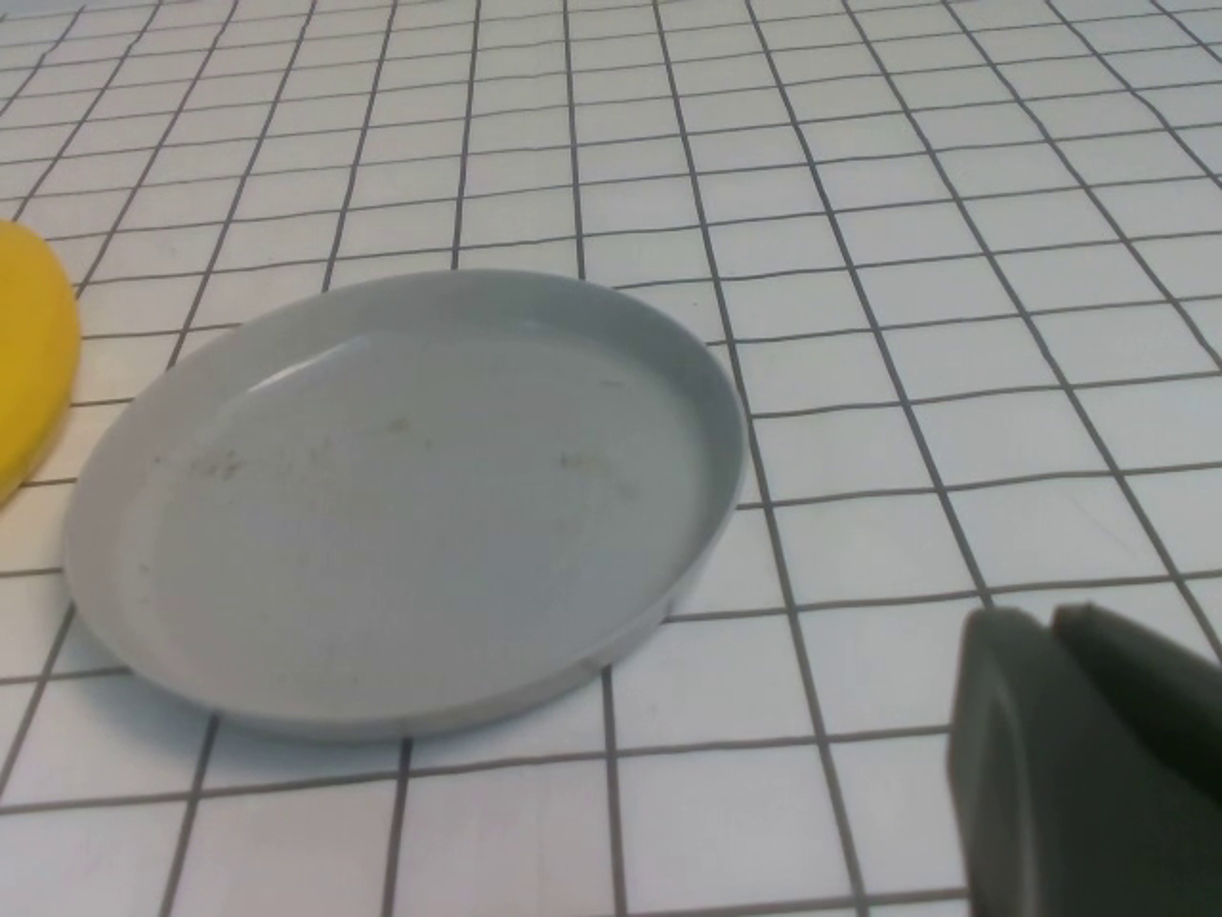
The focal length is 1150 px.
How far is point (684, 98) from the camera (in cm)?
52.8
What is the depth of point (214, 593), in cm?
31.3
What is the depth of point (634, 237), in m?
0.440
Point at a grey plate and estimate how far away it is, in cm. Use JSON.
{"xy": [411, 488], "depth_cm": 33.8}
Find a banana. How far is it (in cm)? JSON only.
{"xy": [29, 373], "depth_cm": 35.5}
